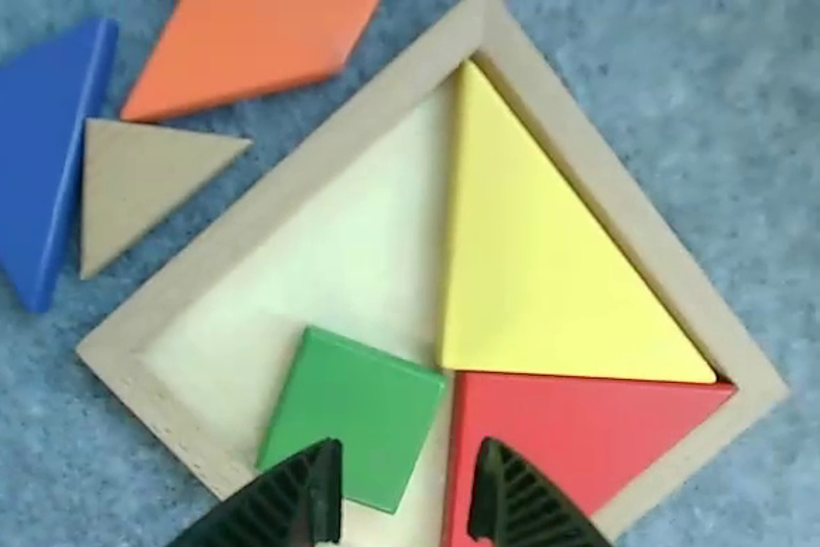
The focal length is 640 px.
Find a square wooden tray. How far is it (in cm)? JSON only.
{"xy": [287, 202], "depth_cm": 14.0}
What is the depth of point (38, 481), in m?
0.151
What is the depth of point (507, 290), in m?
0.146
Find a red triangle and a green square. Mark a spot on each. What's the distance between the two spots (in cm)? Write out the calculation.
Red triangle: at (552, 453), depth ≈ 15.2 cm
Green square: at (356, 416), depth ≈ 14.5 cm
Gap across the image ≈ 4.8 cm
Depth gap = 15.2 − 14.5 = 0.7 cm
Straight-line distance = √(gap across the image² + depth gap²) = √(4.8² + 0.7²) = 4.9 cm
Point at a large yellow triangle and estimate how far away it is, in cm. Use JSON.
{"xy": [538, 270], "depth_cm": 14.6}
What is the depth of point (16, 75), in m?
0.128
